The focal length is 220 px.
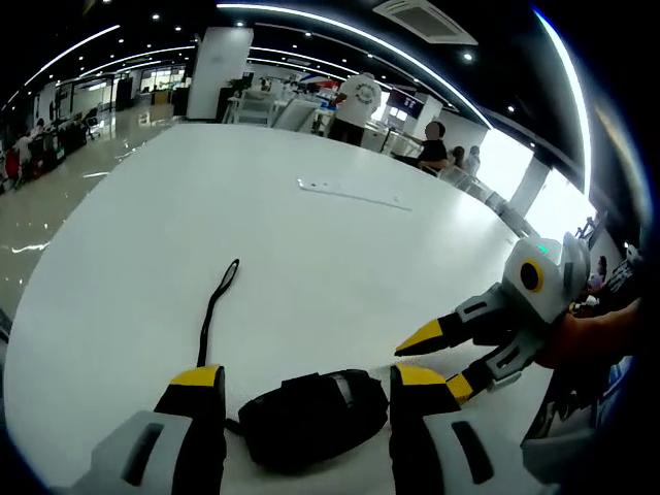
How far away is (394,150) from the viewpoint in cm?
326.9

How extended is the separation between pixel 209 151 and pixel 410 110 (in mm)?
3680

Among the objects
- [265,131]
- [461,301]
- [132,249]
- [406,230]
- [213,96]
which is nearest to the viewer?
[132,249]

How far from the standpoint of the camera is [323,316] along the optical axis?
224mm

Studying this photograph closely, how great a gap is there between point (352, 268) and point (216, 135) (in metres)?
0.623

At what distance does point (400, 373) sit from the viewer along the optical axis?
89 mm

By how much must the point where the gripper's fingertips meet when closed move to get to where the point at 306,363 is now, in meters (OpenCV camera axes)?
(-0.014, 0.033, 0.066)

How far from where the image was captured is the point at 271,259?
0.260 m

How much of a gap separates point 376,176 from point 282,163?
31.4 cm

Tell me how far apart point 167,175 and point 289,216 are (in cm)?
26.8

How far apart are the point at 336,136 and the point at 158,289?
2.814 meters

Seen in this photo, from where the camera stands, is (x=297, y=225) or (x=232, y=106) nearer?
(x=297, y=225)

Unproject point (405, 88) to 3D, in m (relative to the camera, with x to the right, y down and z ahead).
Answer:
(2.350, -4.640, 4.188)

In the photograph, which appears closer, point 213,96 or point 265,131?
point 265,131

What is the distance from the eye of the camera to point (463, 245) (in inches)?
19.19

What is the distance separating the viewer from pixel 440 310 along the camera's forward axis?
0.281 meters

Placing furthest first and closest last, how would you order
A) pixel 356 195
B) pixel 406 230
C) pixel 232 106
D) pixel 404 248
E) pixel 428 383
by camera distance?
1. pixel 232 106
2. pixel 356 195
3. pixel 406 230
4. pixel 404 248
5. pixel 428 383

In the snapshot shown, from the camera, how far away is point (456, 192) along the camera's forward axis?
1.044 metres

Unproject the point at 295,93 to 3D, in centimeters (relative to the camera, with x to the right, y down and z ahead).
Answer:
(-56.7, -414.5, 426.1)

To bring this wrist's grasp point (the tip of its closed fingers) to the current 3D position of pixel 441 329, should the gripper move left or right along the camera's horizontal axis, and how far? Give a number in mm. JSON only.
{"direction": "right", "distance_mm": 106}

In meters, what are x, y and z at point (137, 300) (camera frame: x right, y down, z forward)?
(-0.182, 0.040, 0.163)

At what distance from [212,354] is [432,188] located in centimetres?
98.1

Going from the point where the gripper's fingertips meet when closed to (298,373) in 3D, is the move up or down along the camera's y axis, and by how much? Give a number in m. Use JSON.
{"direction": "down", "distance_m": 0.039}

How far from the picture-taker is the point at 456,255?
429mm

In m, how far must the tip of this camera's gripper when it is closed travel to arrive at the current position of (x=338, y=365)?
0.083

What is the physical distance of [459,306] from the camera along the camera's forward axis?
17.6cm

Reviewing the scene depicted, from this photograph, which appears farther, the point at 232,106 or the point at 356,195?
the point at 232,106
